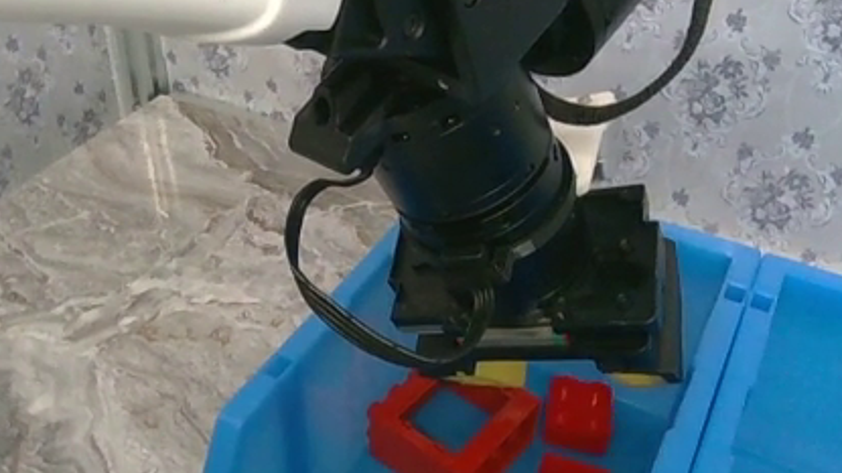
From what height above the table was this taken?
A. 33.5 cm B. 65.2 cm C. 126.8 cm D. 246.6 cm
A
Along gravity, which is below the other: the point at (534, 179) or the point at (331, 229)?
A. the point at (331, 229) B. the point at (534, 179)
A
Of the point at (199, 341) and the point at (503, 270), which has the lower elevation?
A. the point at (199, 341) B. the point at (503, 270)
A
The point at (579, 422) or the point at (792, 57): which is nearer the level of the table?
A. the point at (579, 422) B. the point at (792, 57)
A
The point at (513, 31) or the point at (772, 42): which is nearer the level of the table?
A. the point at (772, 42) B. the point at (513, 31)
A
